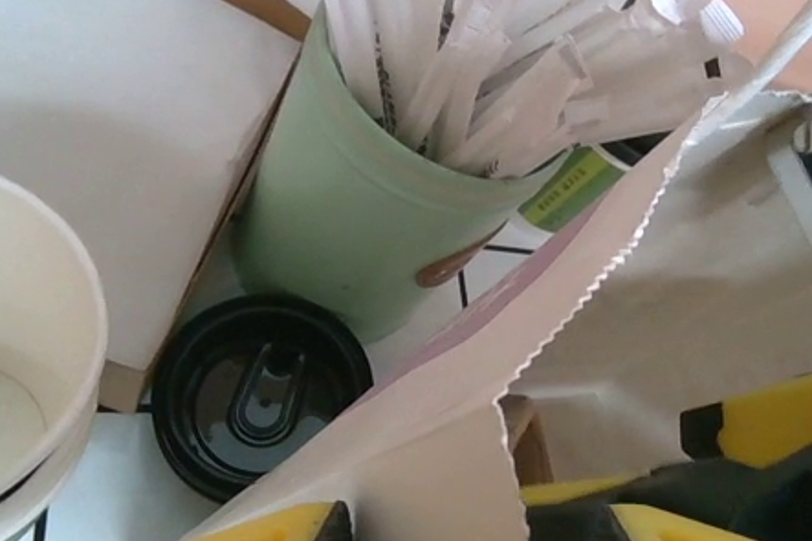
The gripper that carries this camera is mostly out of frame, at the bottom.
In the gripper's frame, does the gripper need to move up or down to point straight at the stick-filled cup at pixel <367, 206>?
down
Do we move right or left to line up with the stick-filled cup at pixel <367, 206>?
left
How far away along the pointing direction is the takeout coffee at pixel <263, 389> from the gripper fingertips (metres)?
roughly 0.192 metres
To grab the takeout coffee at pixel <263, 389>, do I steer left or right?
left
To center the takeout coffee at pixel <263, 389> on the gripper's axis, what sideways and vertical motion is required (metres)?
0.091 metres left, 0.114 metres down
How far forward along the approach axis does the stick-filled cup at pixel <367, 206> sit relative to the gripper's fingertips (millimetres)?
roughly 181 millimetres
